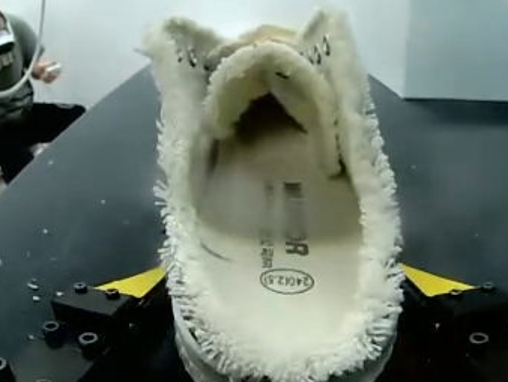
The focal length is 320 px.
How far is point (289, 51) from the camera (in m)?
0.124
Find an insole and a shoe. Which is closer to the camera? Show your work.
Insole: at (283, 256), depth ≈ 10.9 cm
Shoe: at (278, 181), depth ≈ 14.7 cm
Comparison: 10.9 < 14.7
Closer: insole
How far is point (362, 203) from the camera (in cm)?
9.2
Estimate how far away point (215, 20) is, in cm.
134.8
